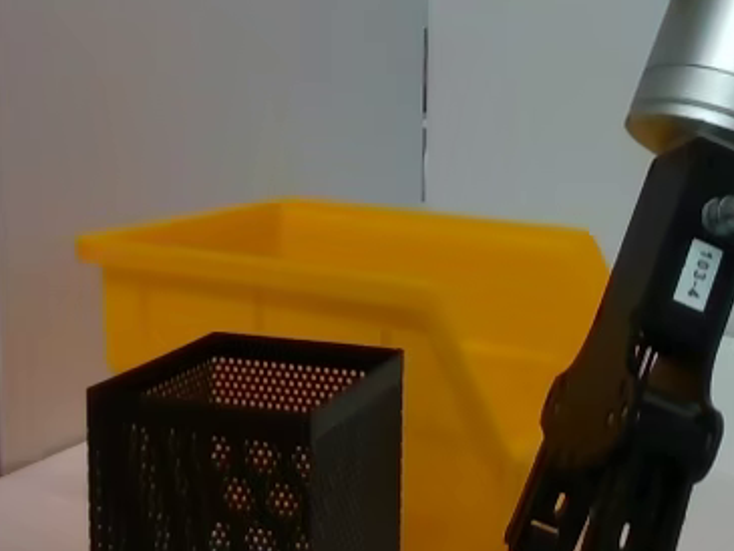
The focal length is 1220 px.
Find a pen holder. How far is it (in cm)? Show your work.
Pixel: (246, 513)
Endpoints: (87, 493), (401, 493)
Size in pixels = 401 − 87 = 314 px
Physical size ≈ 9.8 cm
Depth = focal length × physical size / size in pixels = 1220 × 9.8 / 314 = 38.1 cm
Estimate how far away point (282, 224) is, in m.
0.643
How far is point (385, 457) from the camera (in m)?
0.392
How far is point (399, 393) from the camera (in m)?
0.405
